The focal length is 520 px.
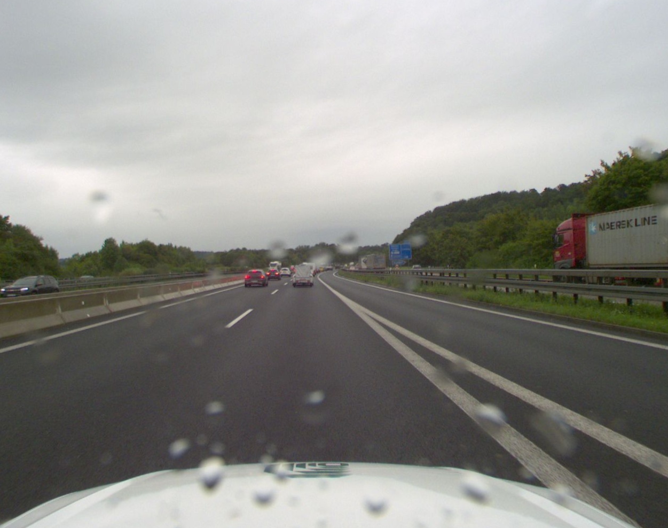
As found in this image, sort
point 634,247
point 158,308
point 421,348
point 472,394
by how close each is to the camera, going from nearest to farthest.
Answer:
point 472,394, point 421,348, point 158,308, point 634,247

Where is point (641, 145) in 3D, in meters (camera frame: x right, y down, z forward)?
(23.47, -8.99, 41.73)

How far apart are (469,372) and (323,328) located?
5845 millimetres

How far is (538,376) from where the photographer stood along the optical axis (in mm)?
7224

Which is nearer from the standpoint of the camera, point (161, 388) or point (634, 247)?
point (161, 388)

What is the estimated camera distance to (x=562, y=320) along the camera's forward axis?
1538 centimetres

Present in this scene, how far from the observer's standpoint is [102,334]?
11934 millimetres

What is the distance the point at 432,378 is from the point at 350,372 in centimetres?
118

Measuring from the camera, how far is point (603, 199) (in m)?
41.6

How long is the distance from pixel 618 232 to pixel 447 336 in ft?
56.2

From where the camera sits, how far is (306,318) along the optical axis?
614 inches

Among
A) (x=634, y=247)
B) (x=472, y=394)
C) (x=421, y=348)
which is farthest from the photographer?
(x=634, y=247)

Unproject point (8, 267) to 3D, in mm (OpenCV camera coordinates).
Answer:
(-47462, 497, 72129)

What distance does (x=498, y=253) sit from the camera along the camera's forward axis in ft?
227

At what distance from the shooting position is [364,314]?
16937 millimetres

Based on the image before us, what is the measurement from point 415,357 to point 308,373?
217 centimetres

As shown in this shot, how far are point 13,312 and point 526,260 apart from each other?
5479 cm

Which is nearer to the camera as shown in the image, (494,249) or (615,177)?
(615,177)

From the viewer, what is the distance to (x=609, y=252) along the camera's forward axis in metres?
25.3

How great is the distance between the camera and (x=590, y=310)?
14.6 metres

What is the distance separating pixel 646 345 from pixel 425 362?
183 inches

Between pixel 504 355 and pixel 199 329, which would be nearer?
pixel 504 355

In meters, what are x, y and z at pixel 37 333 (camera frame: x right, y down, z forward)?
(-7.42, 1.71, 12.37)
